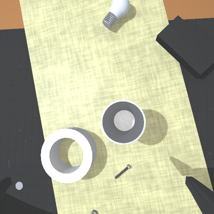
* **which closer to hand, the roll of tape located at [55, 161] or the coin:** the roll of tape
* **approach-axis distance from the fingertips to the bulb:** 0.31 metres
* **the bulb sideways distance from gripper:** right 0.02 metres
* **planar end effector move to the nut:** left 0.03 metres; down 0.25 metres
